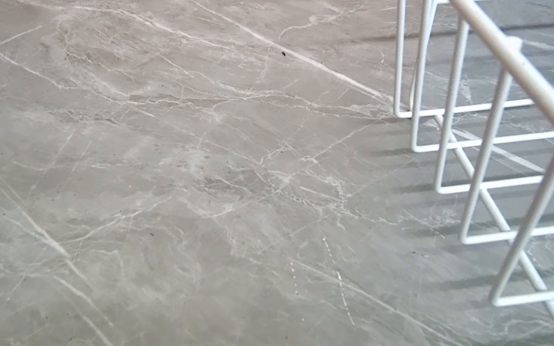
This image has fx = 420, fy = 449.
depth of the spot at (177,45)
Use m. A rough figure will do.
0.31 metres
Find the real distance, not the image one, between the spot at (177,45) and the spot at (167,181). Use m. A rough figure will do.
0.12 metres
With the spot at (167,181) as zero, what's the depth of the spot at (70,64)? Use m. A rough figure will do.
0.06 metres
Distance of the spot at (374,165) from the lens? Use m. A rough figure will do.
0.24 metres
